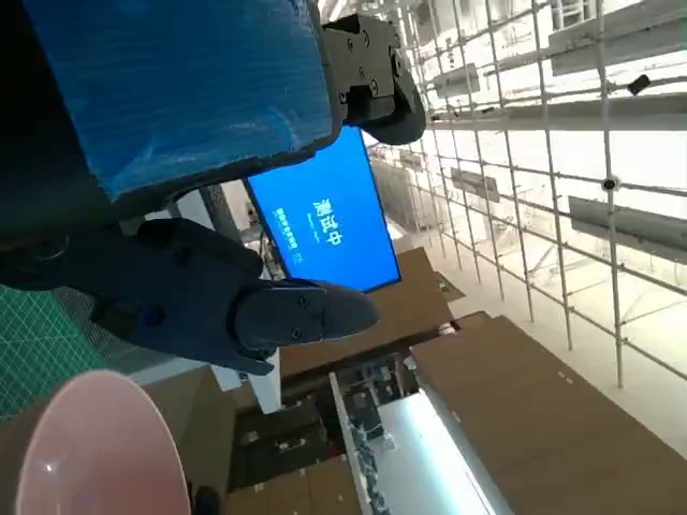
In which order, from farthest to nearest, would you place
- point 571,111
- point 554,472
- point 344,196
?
point 571,111, point 554,472, point 344,196

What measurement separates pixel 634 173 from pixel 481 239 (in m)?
2.069

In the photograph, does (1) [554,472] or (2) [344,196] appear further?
(1) [554,472]

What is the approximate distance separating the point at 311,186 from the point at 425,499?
2.215 m

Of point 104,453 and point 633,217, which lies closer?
point 104,453

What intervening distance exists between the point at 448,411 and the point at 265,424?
137.1 centimetres

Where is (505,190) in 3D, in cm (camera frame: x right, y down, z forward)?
(166.2, -71.4, 428.6)

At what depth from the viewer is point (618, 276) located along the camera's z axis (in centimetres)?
317.3

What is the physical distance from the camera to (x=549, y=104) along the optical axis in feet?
10.784

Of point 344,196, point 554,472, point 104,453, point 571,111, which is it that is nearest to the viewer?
point 104,453

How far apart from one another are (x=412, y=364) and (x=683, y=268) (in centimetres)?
199.1

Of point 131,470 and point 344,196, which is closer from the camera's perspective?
point 131,470

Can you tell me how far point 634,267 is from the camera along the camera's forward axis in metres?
3.017

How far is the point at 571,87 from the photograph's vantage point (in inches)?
119.96

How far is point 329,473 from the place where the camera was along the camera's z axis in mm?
2665

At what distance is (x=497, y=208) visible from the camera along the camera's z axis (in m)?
4.480

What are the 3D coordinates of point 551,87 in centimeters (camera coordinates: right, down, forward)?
(162.3, -134.4, 324.3)

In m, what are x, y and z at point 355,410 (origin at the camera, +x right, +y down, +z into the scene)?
(0.106, 1.180, 3.303)

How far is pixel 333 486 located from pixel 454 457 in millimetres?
834

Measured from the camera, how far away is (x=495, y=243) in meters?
4.475

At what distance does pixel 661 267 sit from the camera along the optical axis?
2.820 metres

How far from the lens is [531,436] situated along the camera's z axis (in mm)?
2502

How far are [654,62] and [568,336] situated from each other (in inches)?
83.19
